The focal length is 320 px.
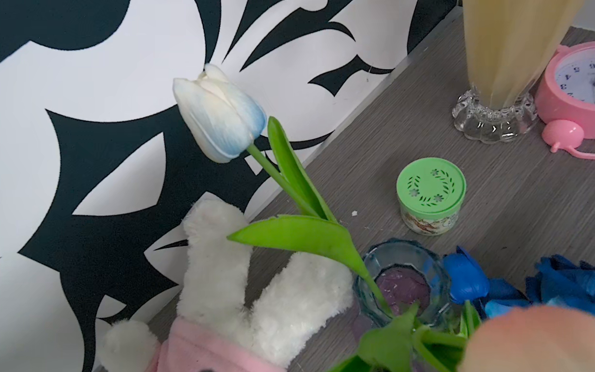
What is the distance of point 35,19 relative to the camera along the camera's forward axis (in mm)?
241

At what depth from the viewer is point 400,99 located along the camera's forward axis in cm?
48.9

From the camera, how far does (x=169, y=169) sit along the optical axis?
36.5cm

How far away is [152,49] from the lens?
0.303 m

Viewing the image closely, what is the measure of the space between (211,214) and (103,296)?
0.190 m

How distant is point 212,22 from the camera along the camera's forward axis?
330 mm

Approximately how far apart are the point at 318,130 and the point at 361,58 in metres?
0.116

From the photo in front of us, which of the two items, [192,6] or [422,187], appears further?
[422,187]

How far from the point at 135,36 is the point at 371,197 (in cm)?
30.2

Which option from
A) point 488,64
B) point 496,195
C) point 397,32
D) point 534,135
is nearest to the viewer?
point 488,64

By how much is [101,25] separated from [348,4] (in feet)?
0.979

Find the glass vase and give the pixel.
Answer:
(406,288)

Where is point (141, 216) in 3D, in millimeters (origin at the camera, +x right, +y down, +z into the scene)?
(-180, 33, 365)

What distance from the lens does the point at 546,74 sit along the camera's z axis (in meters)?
0.392

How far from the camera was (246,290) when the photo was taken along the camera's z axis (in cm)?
39.2

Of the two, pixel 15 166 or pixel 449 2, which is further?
pixel 449 2

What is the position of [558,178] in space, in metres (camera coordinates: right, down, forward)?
(0.284, -0.007, 0.363)

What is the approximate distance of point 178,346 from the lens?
28.0cm
